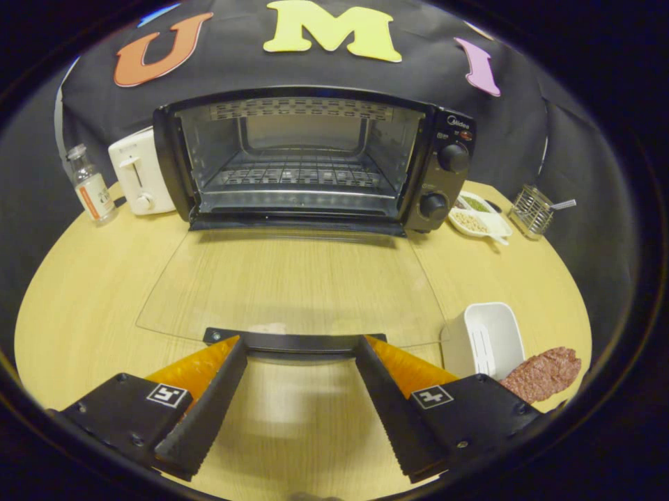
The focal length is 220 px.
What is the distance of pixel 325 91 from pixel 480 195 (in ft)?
1.57

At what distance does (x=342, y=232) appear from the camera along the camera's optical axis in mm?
287

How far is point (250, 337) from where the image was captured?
14.6 centimetres

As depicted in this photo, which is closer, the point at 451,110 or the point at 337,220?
the point at 451,110

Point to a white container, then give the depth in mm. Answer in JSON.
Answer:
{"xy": [484, 339], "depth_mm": 170}

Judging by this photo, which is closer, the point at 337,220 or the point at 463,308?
the point at 463,308

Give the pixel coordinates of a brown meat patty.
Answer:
(544, 374)

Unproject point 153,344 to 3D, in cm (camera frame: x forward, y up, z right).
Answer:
(13.0, -9.7, -15.5)

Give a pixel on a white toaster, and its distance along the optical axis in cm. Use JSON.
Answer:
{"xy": [140, 174], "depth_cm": 20.3}

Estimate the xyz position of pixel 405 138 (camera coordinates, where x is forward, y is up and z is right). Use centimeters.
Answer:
(21.6, 14.5, 8.6)

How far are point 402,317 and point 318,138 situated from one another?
38.3 centimetres

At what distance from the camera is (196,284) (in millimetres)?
193

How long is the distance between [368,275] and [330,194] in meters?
0.12

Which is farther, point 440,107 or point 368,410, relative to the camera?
point 440,107

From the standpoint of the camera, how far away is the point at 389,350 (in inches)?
4.84

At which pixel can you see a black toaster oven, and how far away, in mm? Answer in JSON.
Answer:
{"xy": [447, 166], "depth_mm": 197}

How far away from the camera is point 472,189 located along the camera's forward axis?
18.69 inches

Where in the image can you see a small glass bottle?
[89,184]

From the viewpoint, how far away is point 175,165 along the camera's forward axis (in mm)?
175

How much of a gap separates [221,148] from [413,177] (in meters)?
0.27

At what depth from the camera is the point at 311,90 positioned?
0.15 m

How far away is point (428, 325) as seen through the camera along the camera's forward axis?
18.7cm

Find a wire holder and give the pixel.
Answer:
(530, 211)
